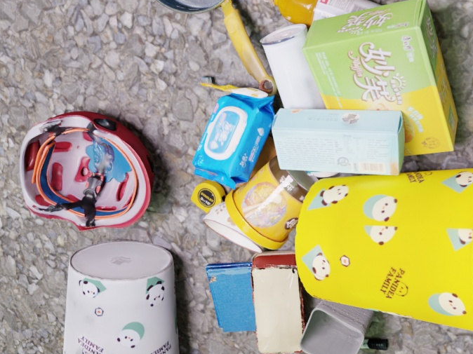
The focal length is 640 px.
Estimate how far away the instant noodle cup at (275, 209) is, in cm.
99.6
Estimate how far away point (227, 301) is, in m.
1.148
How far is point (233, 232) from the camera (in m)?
1.051
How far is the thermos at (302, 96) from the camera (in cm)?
93.7
